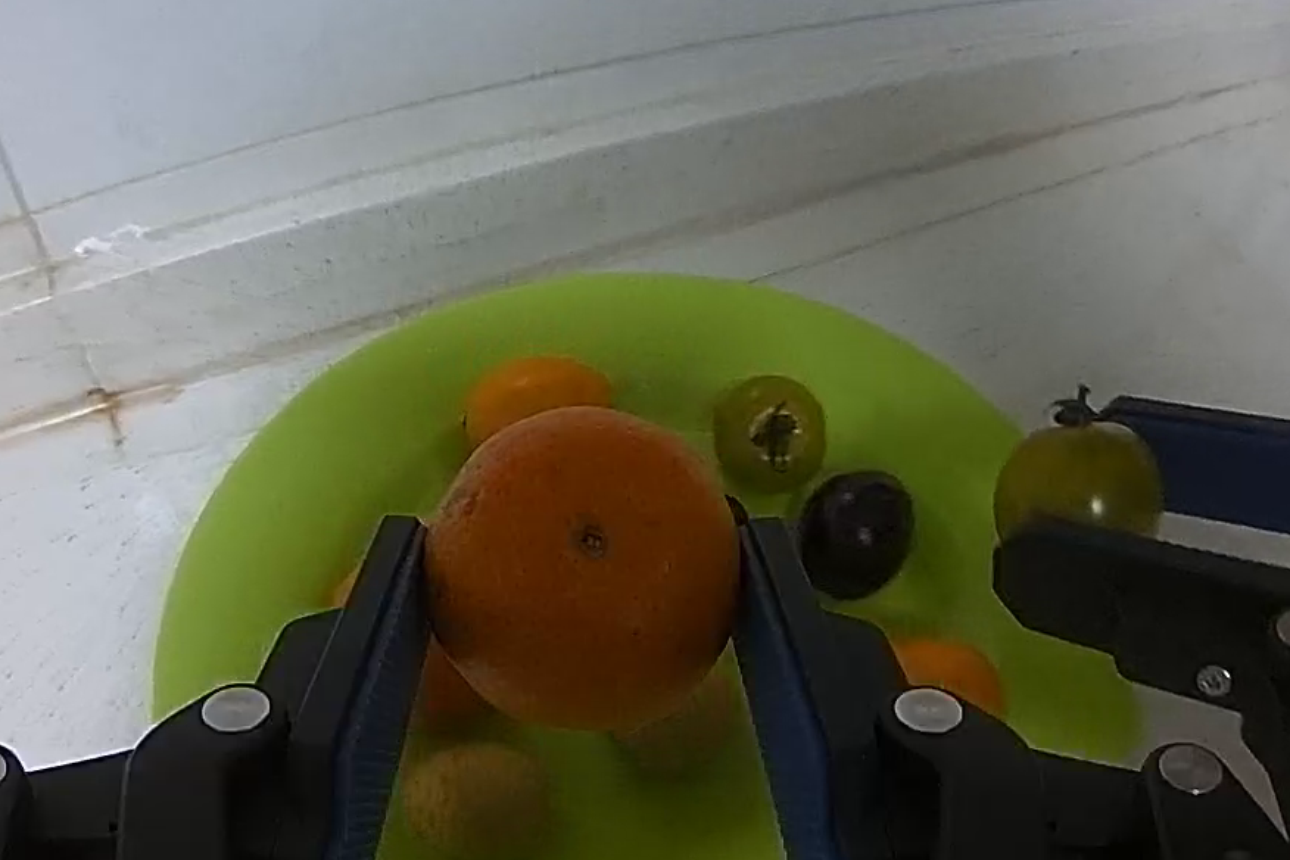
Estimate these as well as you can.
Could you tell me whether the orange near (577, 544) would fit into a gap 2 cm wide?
nope
